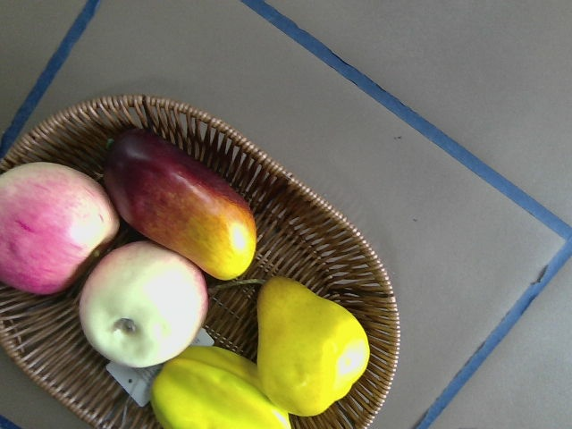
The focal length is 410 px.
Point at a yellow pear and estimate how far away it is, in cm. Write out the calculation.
Location: (313, 341)
Edge pixels: (258, 346), (368, 346)
Size in pixels = 368 − 258 = 110 px
Physical size ≈ 7.3 cm
Depth = focal length × physical size / size in pixels = 410 × 7.3 / 110 = 27.2 cm
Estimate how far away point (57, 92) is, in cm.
31.4
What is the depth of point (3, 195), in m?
0.244
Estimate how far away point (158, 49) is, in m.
0.309
